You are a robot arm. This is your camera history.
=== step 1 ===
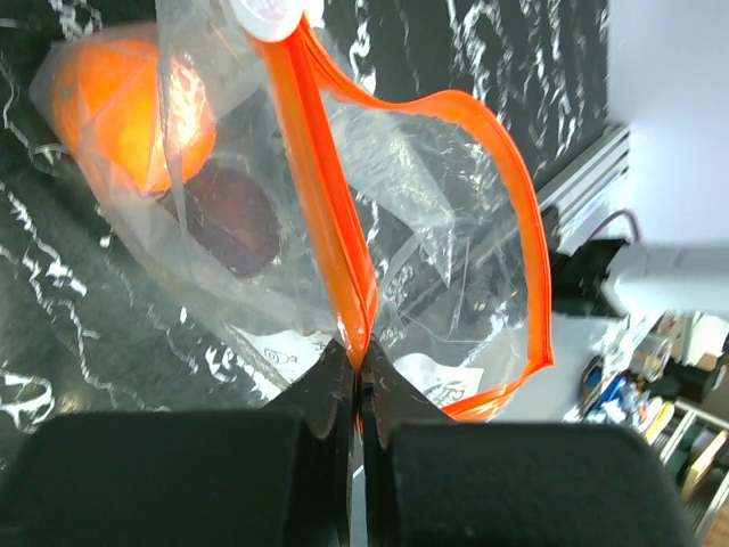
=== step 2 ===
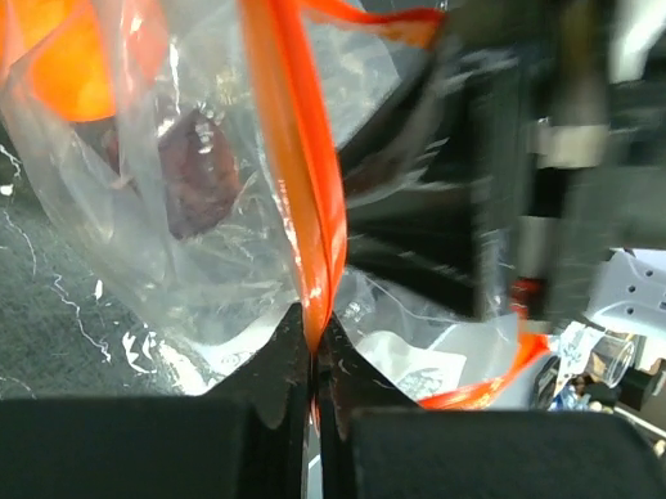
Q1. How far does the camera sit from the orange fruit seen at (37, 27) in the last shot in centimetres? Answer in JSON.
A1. {"answer_cm": 21.3}

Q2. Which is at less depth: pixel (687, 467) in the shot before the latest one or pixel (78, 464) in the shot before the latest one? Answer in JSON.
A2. {"answer": "pixel (78, 464) in the shot before the latest one"}

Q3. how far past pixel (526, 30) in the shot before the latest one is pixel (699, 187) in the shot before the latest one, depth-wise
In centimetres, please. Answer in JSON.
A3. {"answer_cm": 19.7}

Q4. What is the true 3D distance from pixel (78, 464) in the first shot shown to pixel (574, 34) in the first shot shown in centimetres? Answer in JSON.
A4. {"answer_cm": 63.8}

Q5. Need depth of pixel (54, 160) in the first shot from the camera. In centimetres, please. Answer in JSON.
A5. {"answer_cm": 25.0}

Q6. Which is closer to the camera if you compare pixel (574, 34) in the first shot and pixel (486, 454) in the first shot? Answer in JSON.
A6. {"answer": "pixel (486, 454) in the first shot"}

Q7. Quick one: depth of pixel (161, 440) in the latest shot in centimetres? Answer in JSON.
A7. {"answer_cm": 3.2}

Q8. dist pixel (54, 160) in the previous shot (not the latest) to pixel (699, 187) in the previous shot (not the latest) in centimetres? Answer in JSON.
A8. {"answer_cm": 80.2}

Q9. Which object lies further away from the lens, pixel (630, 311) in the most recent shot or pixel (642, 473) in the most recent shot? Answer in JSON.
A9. {"answer": "pixel (630, 311) in the most recent shot"}

